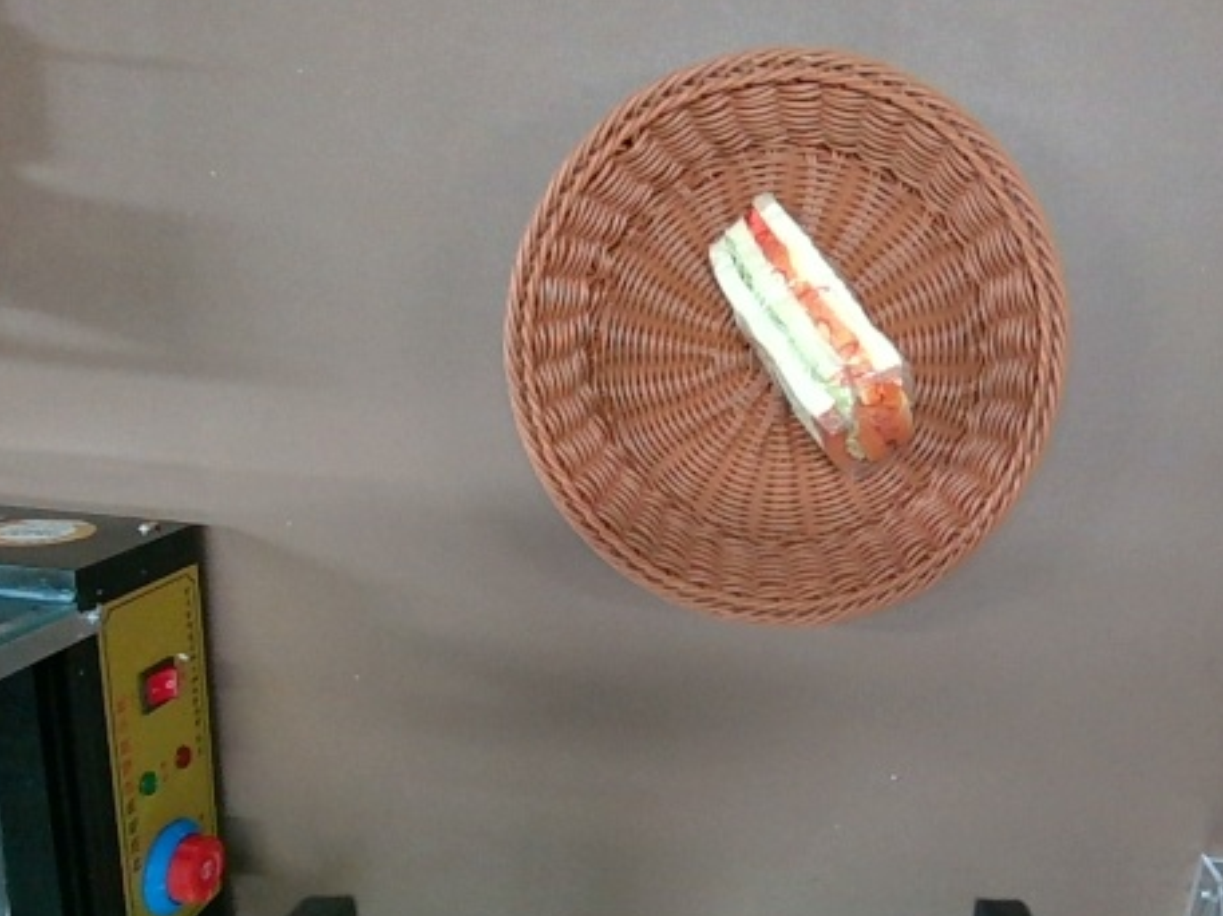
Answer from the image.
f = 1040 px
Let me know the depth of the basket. Around 598 millimeters.
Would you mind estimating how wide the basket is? Around 292 millimeters.
